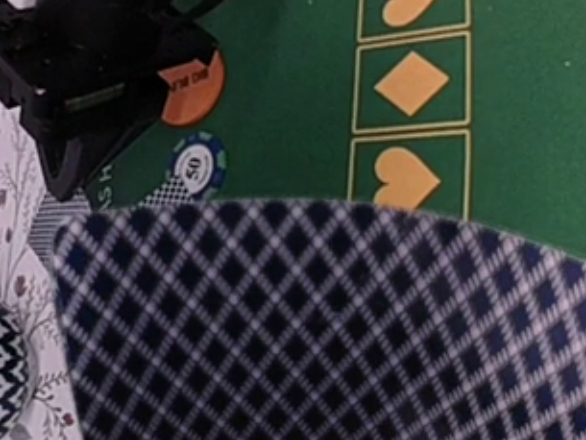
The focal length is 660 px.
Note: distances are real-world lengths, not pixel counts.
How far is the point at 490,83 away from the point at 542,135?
3.3cm

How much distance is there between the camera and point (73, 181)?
0.30 m

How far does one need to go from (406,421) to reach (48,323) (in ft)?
1.24

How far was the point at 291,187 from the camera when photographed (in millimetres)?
307

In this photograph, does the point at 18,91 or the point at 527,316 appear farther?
the point at 18,91

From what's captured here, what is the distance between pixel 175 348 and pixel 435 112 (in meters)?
0.23

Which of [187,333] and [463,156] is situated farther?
[463,156]

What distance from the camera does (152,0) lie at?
0.782 ft

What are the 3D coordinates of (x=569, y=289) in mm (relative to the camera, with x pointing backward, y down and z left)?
(-49, 6, -22)

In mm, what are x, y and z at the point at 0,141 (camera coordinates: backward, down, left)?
(-464, -59, 223)

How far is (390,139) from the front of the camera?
282 mm

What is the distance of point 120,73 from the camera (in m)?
0.25

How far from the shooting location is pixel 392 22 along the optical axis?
0.954 feet

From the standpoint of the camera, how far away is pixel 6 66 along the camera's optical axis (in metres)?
0.23

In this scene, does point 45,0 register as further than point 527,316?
Yes

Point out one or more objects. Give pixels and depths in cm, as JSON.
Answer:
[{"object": "blue chip", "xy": [198, 164], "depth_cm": 33.7}, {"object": "orange button disc", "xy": [191, 87], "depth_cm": 35.1}, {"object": "held card", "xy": [352, 429], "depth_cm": 6.0}]

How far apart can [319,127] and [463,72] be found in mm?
72

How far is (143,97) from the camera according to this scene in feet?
0.90
